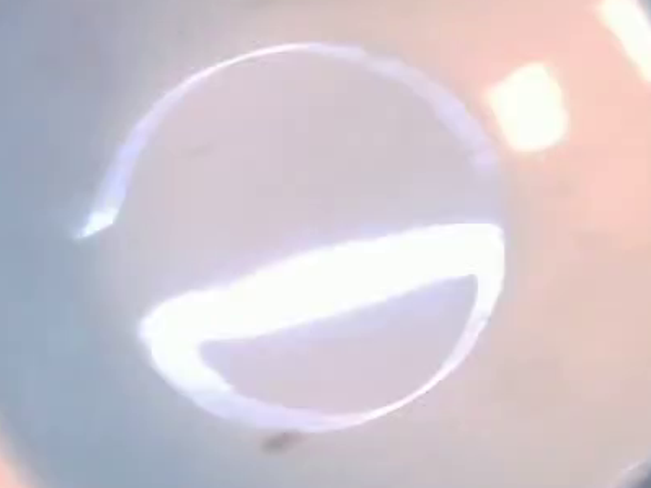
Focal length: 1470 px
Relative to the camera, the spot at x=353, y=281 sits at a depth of 9.2 in.
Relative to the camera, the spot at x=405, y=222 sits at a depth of 9.4 in.
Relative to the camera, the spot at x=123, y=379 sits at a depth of 8.5 in.
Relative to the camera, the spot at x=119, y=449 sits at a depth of 8.2 in.
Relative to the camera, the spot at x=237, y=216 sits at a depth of 9.2 in.
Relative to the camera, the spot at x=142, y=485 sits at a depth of 8.0 in.
